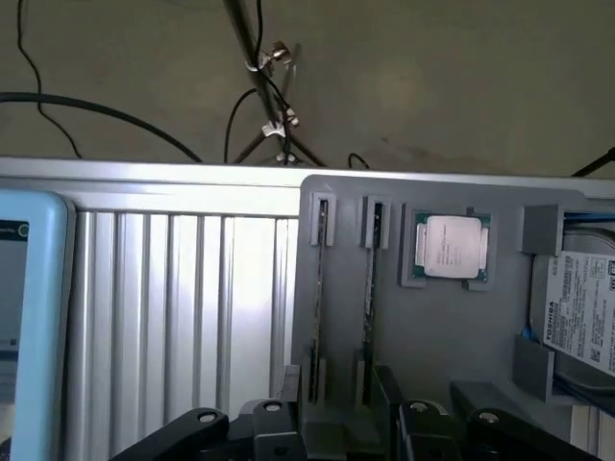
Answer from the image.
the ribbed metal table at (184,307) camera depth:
28 centimeters.
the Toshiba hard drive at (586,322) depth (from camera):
21 centimeters.
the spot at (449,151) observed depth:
114 centimeters.
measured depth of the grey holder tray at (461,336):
27 centimeters.
